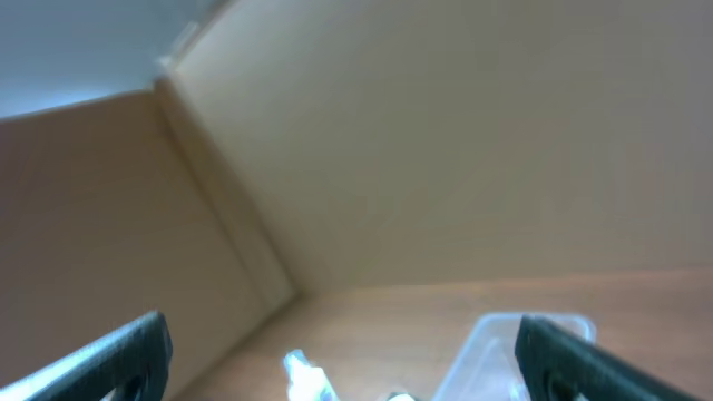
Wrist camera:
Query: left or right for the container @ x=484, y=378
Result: right
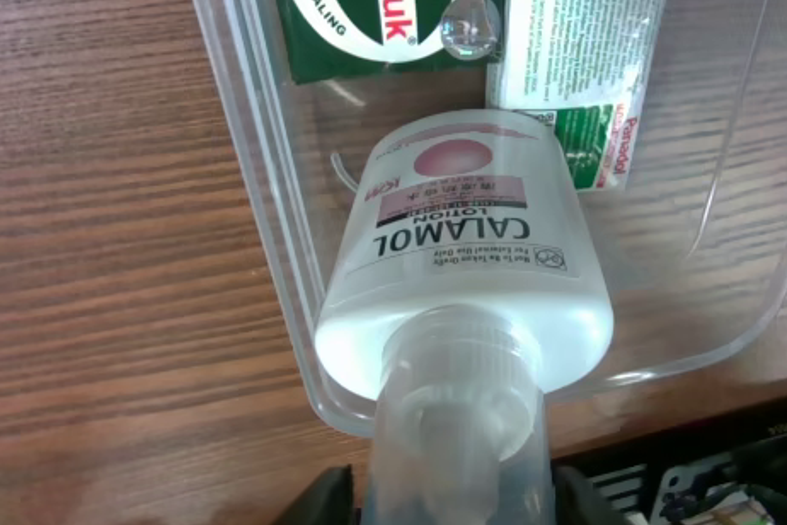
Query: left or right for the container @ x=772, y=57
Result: right
